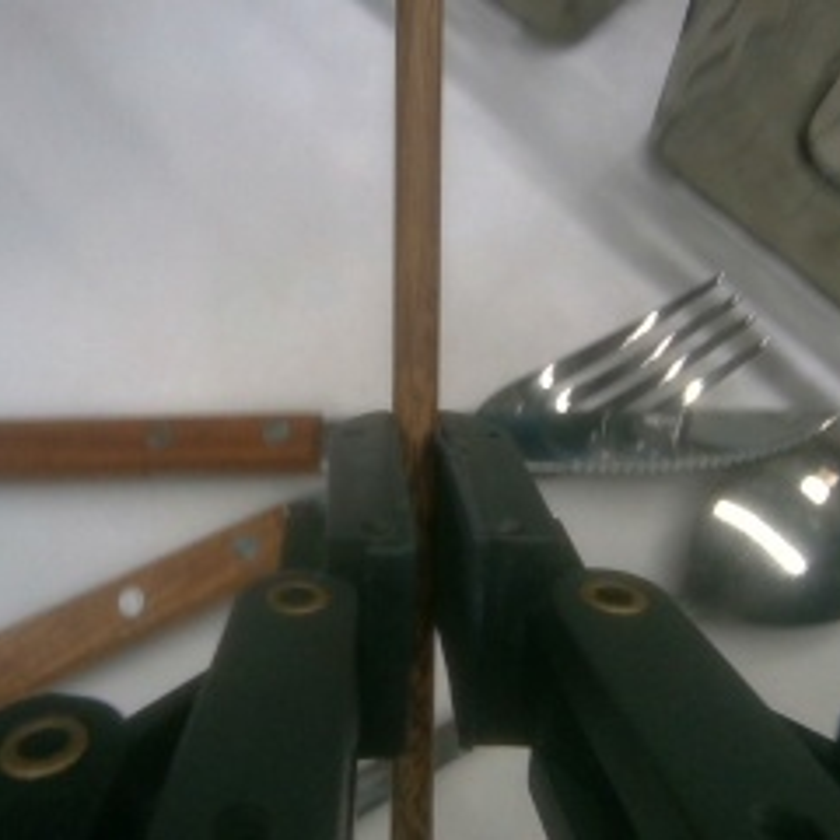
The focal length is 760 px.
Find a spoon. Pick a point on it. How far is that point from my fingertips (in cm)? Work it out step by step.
Where the fingertips would meet: pixel (405, 464), depth: about 11.2 cm
Spoon: pixel (806, 523), depth: about 15.3 cm
Forward = object depth - fingertip depth = 15.3 - 11.2 = 4.1 cm
Right of the fingertips: about 8.4 cm
Down from the fingertips: about 1.4 cm
Distance = sqrt(forward^2 + right^2 + down^2) = sqrt(4.1^2 + 8.4^2 + 1.4^2) = 9.5 cm
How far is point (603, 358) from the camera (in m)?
0.171
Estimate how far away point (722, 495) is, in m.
0.160
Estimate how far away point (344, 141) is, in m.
0.203
